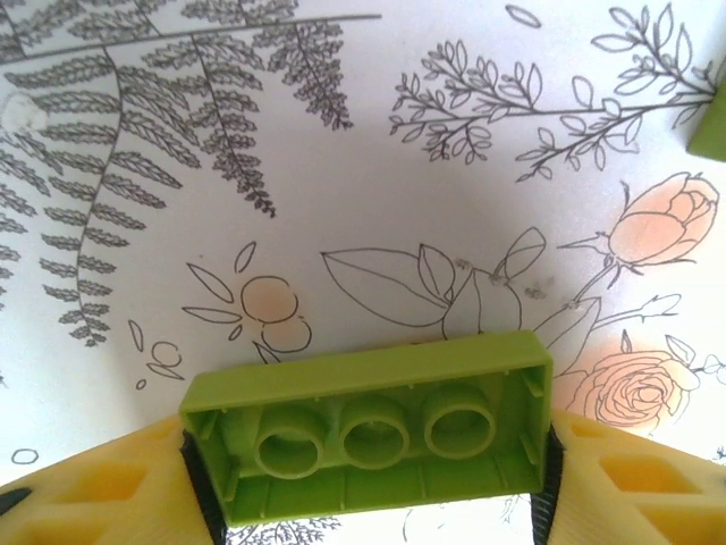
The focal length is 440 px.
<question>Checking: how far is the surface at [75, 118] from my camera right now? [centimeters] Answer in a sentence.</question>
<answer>The surface at [75, 118] is at a depth of 6.9 centimeters.</answer>
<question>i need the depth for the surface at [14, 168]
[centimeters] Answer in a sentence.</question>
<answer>From the lens, the surface at [14, 168] is about 7.2 centimeters away.</answer>
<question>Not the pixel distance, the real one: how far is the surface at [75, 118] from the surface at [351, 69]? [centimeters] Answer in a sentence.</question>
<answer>The vector from the surface at [75, 118] to the surface at [351, 69] has a length of 4.4 centimeters.</answer>
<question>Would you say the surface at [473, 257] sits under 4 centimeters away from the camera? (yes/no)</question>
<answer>No.</answer>
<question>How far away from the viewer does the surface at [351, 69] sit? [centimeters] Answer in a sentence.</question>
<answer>From where the picture was taken, the surface at [351, 69] is about 6.7 centimeters away.</answer>
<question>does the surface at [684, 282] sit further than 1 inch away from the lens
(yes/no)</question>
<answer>Yes.</answer>
